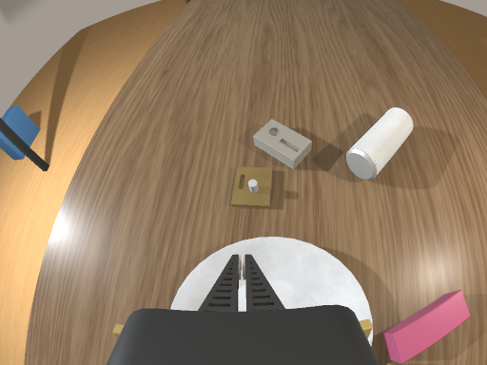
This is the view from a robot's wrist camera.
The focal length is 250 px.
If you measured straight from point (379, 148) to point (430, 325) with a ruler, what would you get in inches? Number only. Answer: 9.2
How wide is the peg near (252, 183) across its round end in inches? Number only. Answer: 0.5
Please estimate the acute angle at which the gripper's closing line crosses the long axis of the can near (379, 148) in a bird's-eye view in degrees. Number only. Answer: 38
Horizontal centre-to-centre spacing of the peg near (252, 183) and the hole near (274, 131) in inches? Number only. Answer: 3.9
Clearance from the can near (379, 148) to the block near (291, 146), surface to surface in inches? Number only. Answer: 2.2
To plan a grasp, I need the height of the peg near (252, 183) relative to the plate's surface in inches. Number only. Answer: 0.6
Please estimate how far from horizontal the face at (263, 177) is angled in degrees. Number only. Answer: 0
